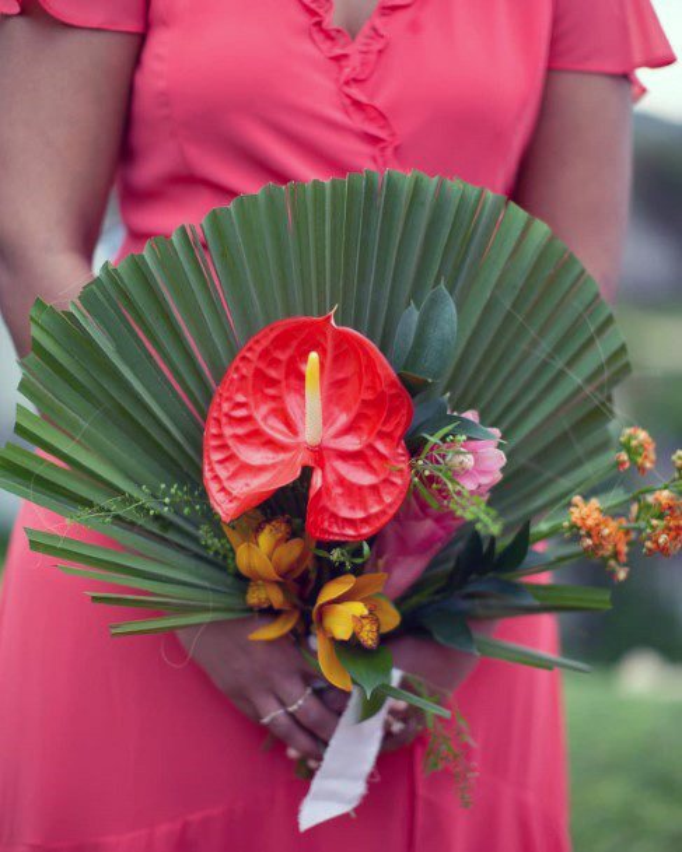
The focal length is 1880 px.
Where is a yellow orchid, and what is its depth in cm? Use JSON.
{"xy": [269, 567], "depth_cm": 133.0}
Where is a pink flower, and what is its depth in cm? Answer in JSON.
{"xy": [430, 521], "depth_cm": 134.5}
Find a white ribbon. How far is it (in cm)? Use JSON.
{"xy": [345, 763], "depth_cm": 141.2}
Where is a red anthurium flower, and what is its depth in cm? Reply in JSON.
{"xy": [310, 427], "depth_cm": 127.7}
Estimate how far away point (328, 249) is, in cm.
133.3
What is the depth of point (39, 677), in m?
1.47
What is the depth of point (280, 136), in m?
1.49
